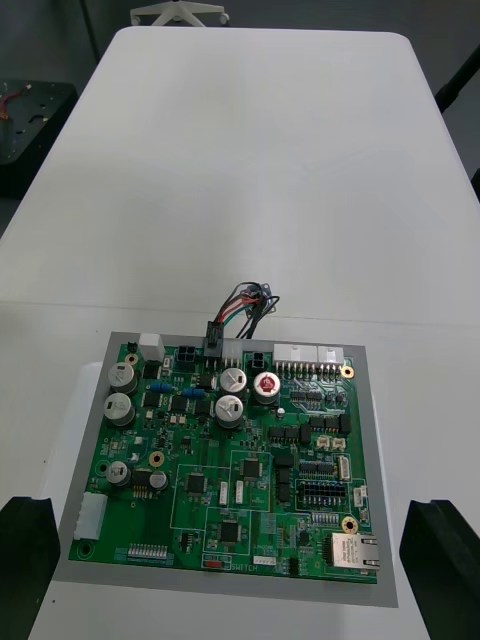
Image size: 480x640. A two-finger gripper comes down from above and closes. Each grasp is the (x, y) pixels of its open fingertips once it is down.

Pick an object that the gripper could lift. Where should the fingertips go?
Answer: [[73, 415], [170, 406]]

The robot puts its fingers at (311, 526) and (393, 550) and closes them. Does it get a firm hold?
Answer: Yes

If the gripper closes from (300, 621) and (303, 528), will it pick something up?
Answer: No

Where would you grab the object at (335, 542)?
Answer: [[347, 514], [354, 592]]

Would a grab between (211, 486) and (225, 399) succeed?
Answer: No

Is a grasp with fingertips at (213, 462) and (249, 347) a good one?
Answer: No

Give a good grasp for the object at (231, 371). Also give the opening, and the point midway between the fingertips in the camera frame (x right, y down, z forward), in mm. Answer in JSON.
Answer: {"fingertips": [[221, 364], [244, 438]], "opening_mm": 54, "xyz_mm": [-1, 53, 267]}

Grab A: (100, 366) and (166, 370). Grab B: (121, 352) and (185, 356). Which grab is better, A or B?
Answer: B

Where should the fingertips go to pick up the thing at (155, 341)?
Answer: [[144, 378], [159, 326]]

